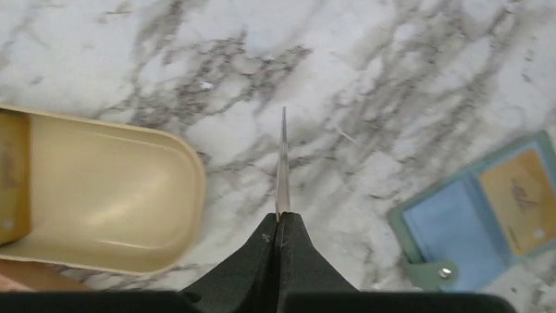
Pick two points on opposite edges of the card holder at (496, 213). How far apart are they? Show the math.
True span ≈ 9.7 cm
Edges: (459, 172), (510, 265)
Apparent span = sqrt((510 - 459)^2 + (265 - 172)^2) = 106 px
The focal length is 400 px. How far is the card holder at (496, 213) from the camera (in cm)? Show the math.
Distance = focal length * true span / apparent span = 400 * 9.7 / 106 = 36.6 cm
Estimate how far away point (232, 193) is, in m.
0.328
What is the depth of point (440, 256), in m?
0.346
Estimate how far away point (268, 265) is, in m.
0.095
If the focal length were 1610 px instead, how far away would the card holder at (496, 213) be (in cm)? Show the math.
Distance = focal length * true span / apparent span = 1610 * 9.7 / 106 = 147.3 cm
